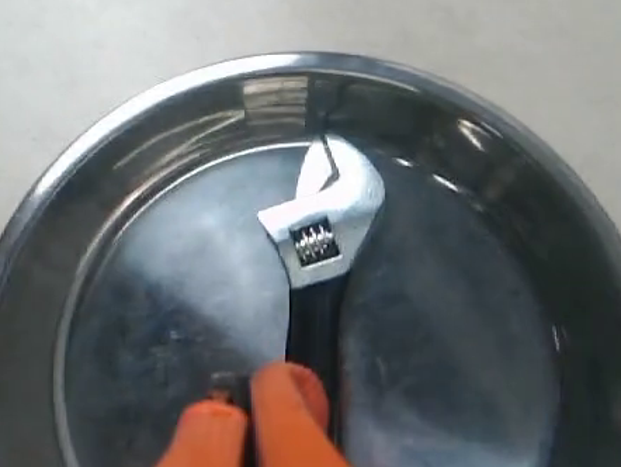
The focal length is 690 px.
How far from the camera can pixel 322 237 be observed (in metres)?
0.268

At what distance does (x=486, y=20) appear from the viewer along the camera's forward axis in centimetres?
30.1

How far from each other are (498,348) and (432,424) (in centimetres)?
3.8

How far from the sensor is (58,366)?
10.76 inches

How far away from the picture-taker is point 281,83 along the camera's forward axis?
0.847 feet

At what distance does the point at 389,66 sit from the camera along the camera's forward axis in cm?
25.2

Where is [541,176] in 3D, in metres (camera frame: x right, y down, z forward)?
(0.079, -0.019, 0.246)

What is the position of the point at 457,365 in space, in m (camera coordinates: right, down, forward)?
(0.056, 0.050, 0.270)

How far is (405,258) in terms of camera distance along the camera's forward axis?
10.91 inches

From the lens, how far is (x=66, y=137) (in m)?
0.302

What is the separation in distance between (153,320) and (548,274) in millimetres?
153

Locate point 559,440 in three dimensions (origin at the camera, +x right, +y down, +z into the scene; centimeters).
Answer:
(8.8, 7.4, 25.5)

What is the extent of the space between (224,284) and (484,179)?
0.109 metres

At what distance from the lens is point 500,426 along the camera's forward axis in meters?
0.265

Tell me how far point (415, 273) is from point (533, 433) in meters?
0.072

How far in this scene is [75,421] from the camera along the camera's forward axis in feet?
0.892

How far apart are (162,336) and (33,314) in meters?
0.051

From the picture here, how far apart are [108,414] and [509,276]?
16.6 centimetres
